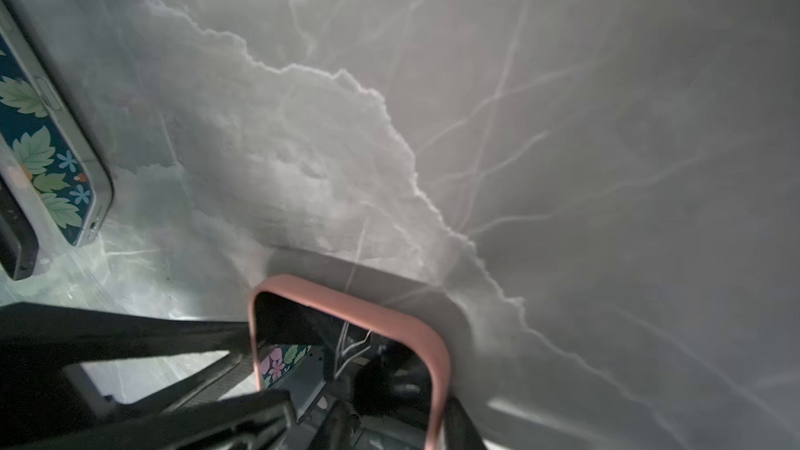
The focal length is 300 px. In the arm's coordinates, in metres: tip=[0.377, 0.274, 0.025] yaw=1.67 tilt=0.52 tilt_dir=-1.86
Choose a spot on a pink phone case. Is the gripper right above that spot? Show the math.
Pink phone case: pixel (401, 328)
Spot straight below the gripper: (398, 400)
Offset right in the picture: about 0.002 m
Offset up in the picture: about 0.028 m
Picture right, in the arm's axes = (cos(yaw), sin(yaw)) = (cos(1.67), sin(1.67)) = (-0.099, 0.995)
Picture up, in the arm's axes = (-sin(yaw), cos(yaw)) = (-0.995, -0.099)
Move = offset right * picture right + offset up * picture up = 0.002 * (-0.099, 0.995) + 0.028 * (-0.995, -0.099) = (-0.028, -0.001) m
Target = tip + move = (0.377, 0.274) + (-0.028, -0.001) = (0.349, 0.273) m
Length of the move = sqrt((-0.028)^2 + (-0.001)^2) = 0.028 m
Lined up (within 0.02 m)? 0.028 >= 0.02, so no
